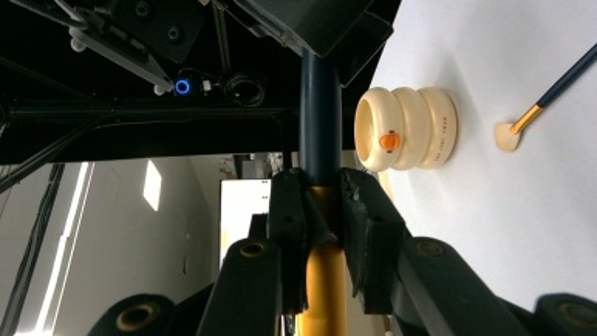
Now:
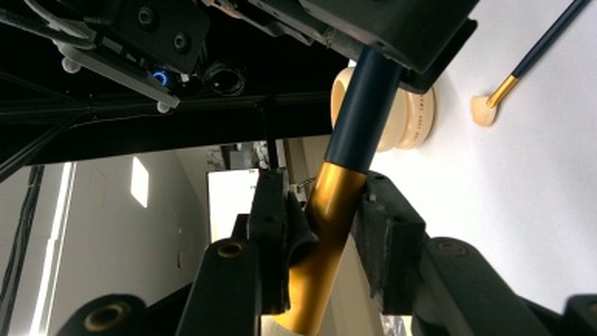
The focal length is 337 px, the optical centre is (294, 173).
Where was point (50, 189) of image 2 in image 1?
[67, 187]
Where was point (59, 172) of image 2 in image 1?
[77, 171]
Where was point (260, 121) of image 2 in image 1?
[277, 133]
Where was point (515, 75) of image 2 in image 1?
[540, 104]
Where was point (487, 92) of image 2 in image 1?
[511, 119]
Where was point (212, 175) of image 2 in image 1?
[225, 183]
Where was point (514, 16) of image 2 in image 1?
[540, 49]
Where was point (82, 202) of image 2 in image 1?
[96, 201]
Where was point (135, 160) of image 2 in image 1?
[150, 164]
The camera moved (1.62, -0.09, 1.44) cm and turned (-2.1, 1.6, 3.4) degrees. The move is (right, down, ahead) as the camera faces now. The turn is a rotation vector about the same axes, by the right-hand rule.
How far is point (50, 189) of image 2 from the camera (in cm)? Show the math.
In image 1: (67, 187)
Lens distortion: small
Without the rotation = (67, 187) rotated by (2.1, -1.6, -3.4) degrees = (54, 189)
Parallax in x = 54 - 50 = 4 px, too small to triangulate
Depth ≈ 195.2 cm
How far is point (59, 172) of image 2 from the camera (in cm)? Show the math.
In image 1: (77, 171)
Lens distortion: small
Without the rotation = (77, 171) rotated by (2.1, -1.6, -3.4) degrees = (63, 172)
Parallax in x = 63 - 59 = 4 px, too small to triangulate
Depth ≈ 203.9 cm
